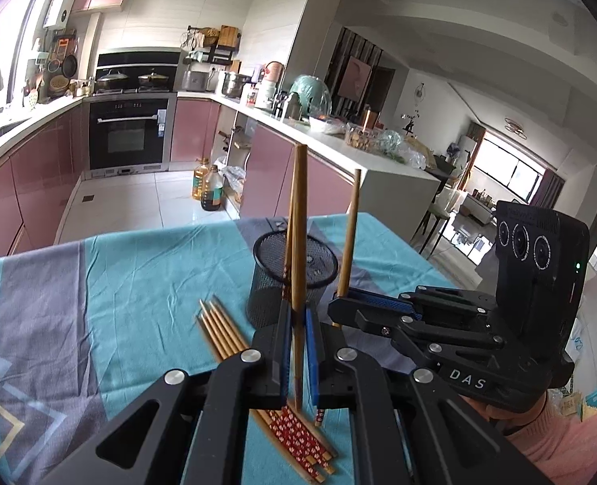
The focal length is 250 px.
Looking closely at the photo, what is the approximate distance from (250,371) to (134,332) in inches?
8.36

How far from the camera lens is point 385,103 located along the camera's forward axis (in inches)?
139.09

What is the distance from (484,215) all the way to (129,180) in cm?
501.7

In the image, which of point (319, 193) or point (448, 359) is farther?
point (319, 193)

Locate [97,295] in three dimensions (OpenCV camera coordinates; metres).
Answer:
(-0.235, 0.062, 0.215)

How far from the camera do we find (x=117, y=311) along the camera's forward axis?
21.4 centimetres

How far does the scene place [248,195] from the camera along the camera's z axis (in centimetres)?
141.7

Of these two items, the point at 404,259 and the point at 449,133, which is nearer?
the point at 404,259

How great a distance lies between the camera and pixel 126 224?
131.9cm

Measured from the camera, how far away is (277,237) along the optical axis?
26.1 centimetres

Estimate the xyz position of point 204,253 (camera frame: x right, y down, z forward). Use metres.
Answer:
(-0.131, 0.015, 0.330)

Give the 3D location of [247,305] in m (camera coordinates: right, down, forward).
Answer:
(-0.058, 0.072, 0.274)

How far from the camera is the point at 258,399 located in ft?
0.20

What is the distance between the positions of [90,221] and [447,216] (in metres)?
2.71

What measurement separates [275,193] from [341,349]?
109.9 centimetres

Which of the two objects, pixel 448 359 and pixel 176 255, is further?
pixel 176 255

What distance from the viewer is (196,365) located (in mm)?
204

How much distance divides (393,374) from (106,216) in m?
1.83

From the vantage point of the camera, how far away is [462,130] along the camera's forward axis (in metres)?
4.90

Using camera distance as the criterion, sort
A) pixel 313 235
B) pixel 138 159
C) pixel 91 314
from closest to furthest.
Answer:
1. pixel 91 314
2. pixel 313 235
3. pixel 138 159

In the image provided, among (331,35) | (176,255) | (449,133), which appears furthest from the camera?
(449,133)

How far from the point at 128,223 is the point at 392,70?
4.25 meters

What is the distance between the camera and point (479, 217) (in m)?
3.51
